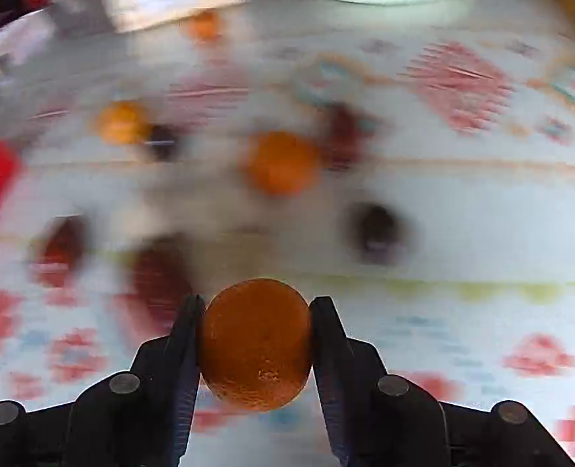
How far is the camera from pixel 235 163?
0.780ft

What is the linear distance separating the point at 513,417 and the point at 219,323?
0.077 metres

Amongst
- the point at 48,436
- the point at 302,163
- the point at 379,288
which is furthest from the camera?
the point at 302,163

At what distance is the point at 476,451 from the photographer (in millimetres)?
68

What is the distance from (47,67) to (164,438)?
52.3cm

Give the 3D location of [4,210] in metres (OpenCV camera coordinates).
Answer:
(-0.229, -0.015, 0.273)

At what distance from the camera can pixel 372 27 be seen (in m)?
0.294

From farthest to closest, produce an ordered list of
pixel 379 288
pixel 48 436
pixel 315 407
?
pixel 379 288 > pixel 315 407 > pixel 48 436

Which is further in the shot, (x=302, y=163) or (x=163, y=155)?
(x=163, y=155)

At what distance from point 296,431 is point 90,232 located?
0.569ft

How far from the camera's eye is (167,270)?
0.675ft

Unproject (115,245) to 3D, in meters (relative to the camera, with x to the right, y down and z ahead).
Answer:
(-0.101, 0.008, 0.224)

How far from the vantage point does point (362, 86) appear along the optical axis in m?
0.253

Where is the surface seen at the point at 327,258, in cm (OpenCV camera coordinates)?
(1.9, 1.2, 18.9)

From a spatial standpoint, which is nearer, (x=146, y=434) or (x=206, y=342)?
(x=146, y=434)

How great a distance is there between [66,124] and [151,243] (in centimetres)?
19.4

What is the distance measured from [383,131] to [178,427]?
196 mm

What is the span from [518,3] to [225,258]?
0.330m

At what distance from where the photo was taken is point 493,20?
269 mm

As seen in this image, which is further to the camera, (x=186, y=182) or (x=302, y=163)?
(x=186, y=182)

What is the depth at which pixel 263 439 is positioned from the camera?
0.148m

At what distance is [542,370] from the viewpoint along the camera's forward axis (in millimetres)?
135

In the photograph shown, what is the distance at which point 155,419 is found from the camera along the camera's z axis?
0.237 feet
